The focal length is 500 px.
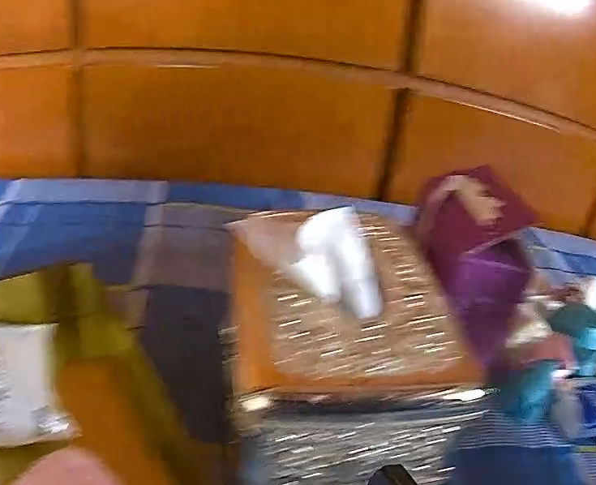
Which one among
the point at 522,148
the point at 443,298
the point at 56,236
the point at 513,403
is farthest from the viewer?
the point at 522,148

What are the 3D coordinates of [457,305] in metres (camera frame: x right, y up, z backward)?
(0.104, -0.036, -0.309)

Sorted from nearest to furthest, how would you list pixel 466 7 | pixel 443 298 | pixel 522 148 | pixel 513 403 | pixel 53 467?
1. pixel 53 467
2. pixel 443 298
3. pixel 513 403
4. pixel 466 7
5. pixel 522 148

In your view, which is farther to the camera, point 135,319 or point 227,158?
point 227,158

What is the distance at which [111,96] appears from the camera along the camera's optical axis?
21.42 inches

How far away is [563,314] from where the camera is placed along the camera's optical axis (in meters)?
0.40

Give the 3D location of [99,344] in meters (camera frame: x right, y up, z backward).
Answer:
(-0.140, -0.071, -0.327)

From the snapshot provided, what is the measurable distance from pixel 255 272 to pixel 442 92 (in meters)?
0.45

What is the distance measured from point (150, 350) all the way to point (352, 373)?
0.18m

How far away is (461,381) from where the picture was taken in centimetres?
22.0

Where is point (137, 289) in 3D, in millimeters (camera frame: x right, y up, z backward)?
(-132, -38, -395)

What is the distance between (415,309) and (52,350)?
0.24 metres

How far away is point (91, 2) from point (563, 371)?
0.58 meters

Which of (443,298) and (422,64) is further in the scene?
(422,64)

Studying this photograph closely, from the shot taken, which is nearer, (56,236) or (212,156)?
(56,236)

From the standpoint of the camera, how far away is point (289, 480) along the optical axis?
22.7 cm

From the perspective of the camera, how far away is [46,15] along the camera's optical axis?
1.568 ft

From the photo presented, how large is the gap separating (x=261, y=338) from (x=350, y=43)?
441mm

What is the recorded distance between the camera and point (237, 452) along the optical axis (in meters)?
0.23

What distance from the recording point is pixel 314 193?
61.6 centimetres

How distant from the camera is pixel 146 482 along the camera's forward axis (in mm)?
245

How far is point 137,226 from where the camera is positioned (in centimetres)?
48.1

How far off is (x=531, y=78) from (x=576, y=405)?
0.45 meters
